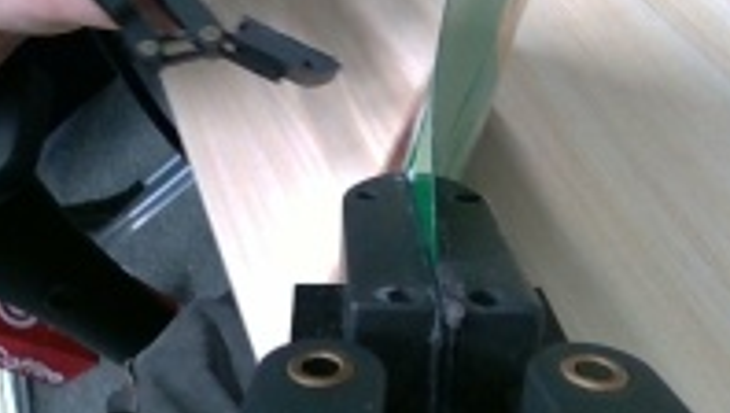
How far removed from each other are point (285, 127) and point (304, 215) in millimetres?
46

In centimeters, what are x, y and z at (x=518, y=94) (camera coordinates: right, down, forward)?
(5.4, -4.0, 28.7)

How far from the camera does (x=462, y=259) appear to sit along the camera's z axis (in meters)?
0.088

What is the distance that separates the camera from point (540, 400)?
0.224 ft

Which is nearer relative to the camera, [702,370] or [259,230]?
[702,370]

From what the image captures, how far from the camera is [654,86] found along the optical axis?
260 mm

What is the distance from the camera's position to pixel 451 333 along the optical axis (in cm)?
7.8

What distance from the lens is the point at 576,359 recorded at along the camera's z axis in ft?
0.238

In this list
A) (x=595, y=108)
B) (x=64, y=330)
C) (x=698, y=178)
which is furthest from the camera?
(x=64, y=330)

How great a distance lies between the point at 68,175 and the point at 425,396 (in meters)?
1.571

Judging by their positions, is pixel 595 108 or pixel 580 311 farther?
pixel 595 108

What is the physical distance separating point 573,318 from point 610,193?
0.135ft

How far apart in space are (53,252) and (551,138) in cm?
33.1

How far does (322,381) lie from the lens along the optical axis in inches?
2.71

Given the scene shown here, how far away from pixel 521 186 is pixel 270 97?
0.440 feet

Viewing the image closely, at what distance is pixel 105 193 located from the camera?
57.04 inches

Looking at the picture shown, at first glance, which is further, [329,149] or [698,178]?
[329,149]

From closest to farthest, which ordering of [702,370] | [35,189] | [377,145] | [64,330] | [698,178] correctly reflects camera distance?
[702,370], [698,178], [377,145], [35,189], [64,330]

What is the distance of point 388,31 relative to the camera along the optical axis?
335 mm

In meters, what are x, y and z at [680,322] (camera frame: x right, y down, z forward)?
(0.087, 0.032, 0.228)

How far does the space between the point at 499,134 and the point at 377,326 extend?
0.214m

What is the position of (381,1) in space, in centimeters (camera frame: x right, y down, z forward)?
(0.7, -8.8, 34.4)

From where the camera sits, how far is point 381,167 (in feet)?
1.012
